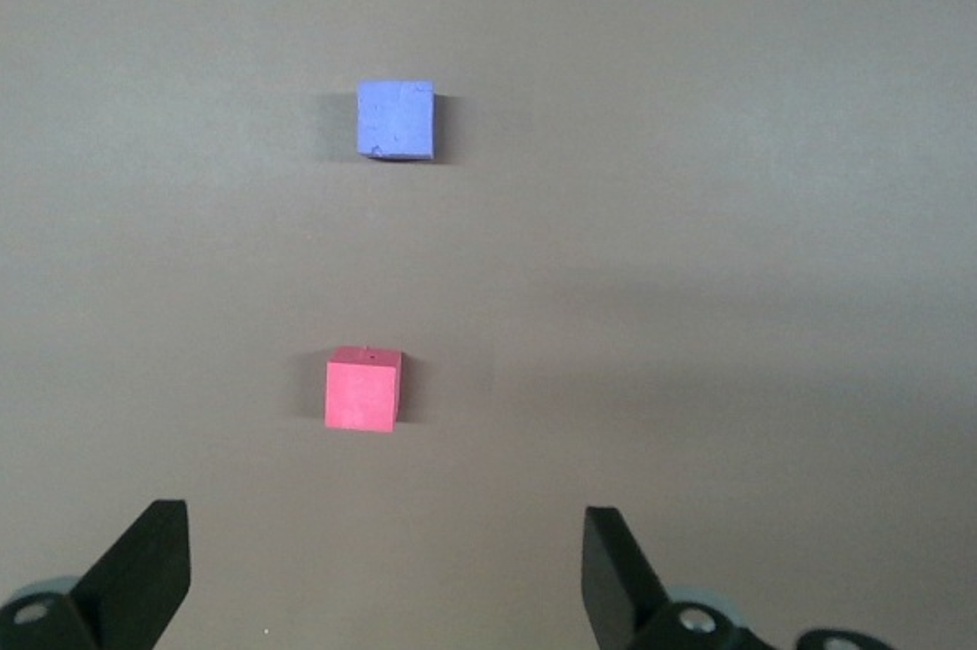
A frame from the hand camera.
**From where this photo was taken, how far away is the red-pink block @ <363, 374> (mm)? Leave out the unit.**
578

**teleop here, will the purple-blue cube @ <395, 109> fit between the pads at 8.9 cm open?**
yes

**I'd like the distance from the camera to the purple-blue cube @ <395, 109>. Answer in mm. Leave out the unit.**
546

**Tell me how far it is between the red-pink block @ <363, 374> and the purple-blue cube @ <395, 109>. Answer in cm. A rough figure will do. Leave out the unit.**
22

